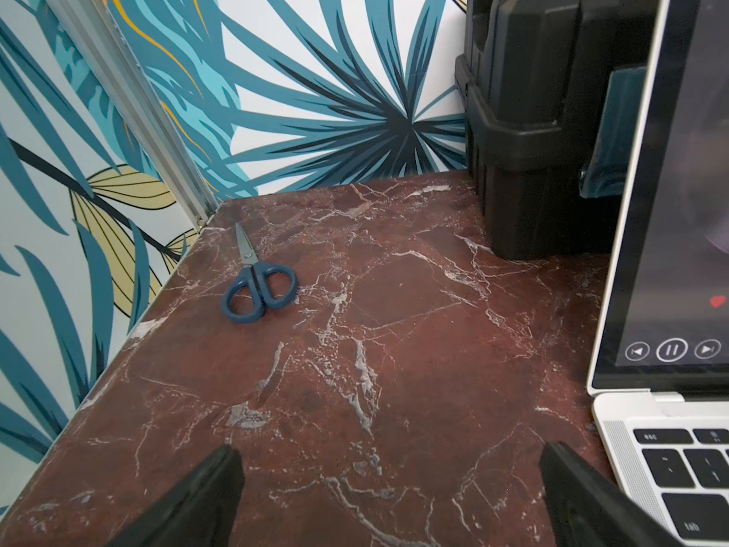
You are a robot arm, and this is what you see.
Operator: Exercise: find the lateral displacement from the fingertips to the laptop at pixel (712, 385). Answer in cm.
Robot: right by 18.0
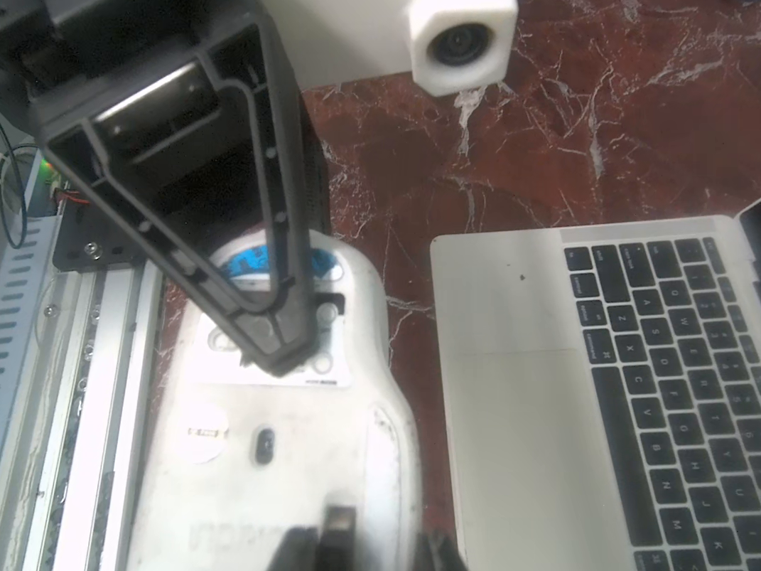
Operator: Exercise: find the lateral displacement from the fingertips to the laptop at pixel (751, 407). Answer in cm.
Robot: right by 22.8
